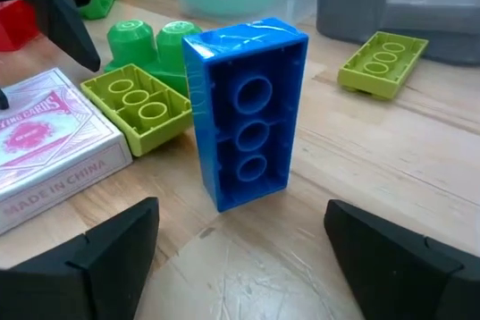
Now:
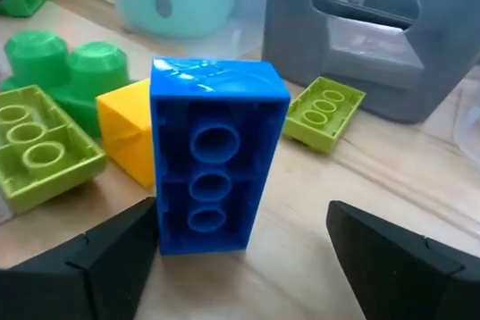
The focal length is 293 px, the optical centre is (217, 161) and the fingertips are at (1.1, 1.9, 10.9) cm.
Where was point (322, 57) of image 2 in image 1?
[378, 13]
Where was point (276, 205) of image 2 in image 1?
[343, 142]
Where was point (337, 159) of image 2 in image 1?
[402, 104]
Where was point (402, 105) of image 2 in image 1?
[471, 49]
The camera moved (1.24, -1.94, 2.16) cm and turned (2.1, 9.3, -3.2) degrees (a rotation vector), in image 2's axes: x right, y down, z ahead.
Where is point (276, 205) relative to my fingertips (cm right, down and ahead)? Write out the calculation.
Same point in image 1: (343, 142)
Lens distortion: small
Corrected for the turn = (343, 142) rotated by (-2.1, -9.3, 3.2) degrees = (290, 159)
Parallax in y = 159 - 205 = -46 px
Pixels from centre = 159 - 161 = -2 px
Depth = (focal length * move down - pixels from centre * move ahead) / parallax = (293 * (-1.94) - (-2) * 2.16) / (-46) = (-568.42 - (-4.32)) / (-46) = -564.1 / (-46) = 12.3 cm
Right of the camera = (x - centre x) * depth / focal length = (276 - 217) * 12.3 / 293 = 2.5 cm
Down from the camera = (y - centre y) * depth / focal length = (205 - 161) * 12.3 / 293 = 1.8 cm
Offset = (right, down, depth) - fingertips = (2.5, 1.8, 12.3) - (1.1, 1.9, 10.9) = (1.4, -0.1, 1.4) cm
Between the fingers? maybe
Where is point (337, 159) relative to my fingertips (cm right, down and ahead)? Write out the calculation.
Same point in image 1: (402, 104)
Lens distortion: small
Corrected for the turn = (402, 104) rotated by (-2.1, -9.3, 3.2) degrees = (343, 128)
Parallax in y = 128 - 159 = -31 px
Pixels from centre = 128 - 161 = -33 px
Depth = (focal length * move down - pixels from centre * move ahead) / parallax = (293 * (-1.94) - (-33) * 2.16) / (-31) = (-568.42 - (-71.28)) / (-31) = -497.14 / (-31) = 16.0 cm
Right of the camera = (x - centre x) * depth / focal length = (337 - 217) * 16.0 / 293 = 6.6 cm
Down from the camera = (y - centre y) * depth / focal length = (159 - 161) * 16.0 / 293 = -0.1 cm
Offset = (right, down, depth) - fingertips = (6.6, -0.1, 16.0) - (1.1, 1.9, 10.9) = (5.5, -2.0, 5.1) cm
Between the fingers? no
